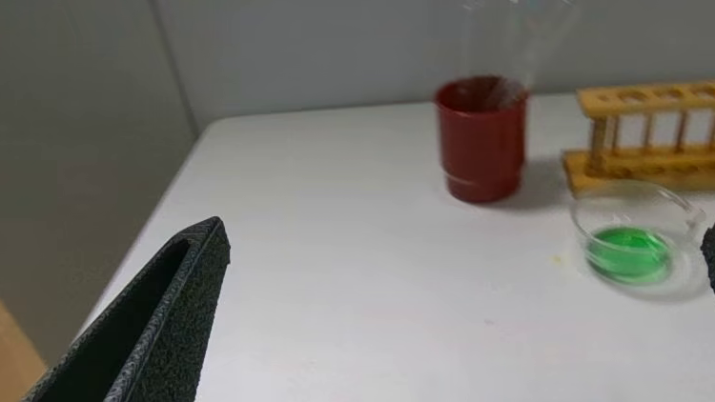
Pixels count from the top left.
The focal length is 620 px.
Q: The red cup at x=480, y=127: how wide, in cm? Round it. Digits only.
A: 7
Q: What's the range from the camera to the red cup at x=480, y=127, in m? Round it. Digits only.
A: 0.50
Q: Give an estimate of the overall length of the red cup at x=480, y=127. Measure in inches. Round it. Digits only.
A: 4
